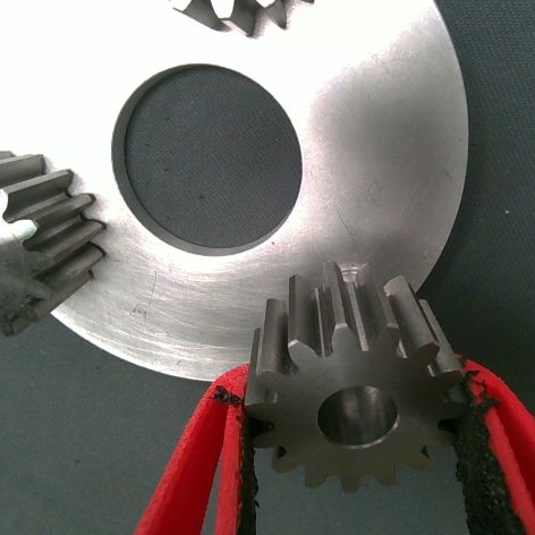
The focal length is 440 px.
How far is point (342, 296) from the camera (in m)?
0.08
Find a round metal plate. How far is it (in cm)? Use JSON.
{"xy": [45, 65], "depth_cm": 10.6}
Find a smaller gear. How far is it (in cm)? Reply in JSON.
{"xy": [20, 252], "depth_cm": 9.6}
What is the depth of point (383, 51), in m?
0.10
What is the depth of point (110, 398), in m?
0.15
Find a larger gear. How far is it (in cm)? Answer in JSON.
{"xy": [356, 373], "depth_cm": 7.7}
